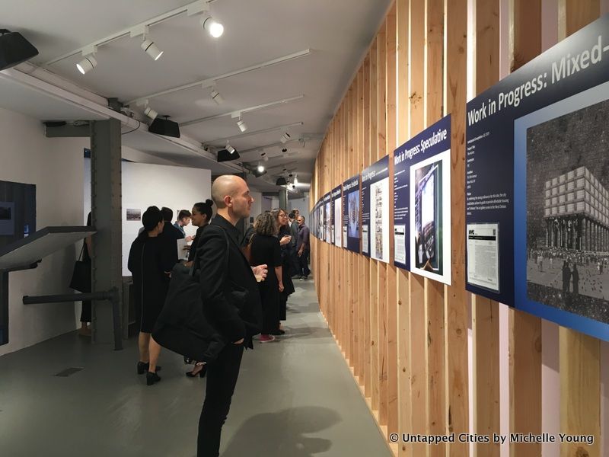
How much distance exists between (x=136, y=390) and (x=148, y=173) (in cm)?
491

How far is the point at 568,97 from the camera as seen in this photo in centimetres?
100

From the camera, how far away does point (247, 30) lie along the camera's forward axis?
3512 millimetres

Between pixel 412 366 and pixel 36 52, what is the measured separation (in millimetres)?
3876

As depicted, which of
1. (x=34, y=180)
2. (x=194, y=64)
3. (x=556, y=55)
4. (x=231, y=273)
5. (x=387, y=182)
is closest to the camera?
(x=556, y=55)

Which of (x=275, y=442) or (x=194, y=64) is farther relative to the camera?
(x=194, y=64)

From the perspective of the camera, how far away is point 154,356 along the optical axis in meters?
3.96

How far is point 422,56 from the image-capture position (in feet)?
7.52

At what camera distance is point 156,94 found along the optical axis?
514cm

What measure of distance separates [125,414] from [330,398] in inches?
68.7

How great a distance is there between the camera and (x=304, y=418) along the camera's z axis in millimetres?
3271

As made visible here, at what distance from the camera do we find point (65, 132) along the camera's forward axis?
220 inches

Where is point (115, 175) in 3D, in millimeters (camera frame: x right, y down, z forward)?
(-2622, -733, 5578)

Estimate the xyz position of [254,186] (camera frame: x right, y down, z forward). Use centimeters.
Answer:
(-202, -168, 1633)

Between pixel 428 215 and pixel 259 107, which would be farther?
pixel 259 107

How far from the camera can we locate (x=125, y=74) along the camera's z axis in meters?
4.55

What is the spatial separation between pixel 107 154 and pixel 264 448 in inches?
176

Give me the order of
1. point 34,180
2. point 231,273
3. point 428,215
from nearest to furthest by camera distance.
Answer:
point 428,215 → point 231,273 → point 34,180

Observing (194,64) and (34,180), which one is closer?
(194,64)

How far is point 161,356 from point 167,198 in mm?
3973

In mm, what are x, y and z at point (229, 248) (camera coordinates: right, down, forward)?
(-435, 117, 2332)

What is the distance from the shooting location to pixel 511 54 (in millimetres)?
1316

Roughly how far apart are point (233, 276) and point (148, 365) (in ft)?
8.31
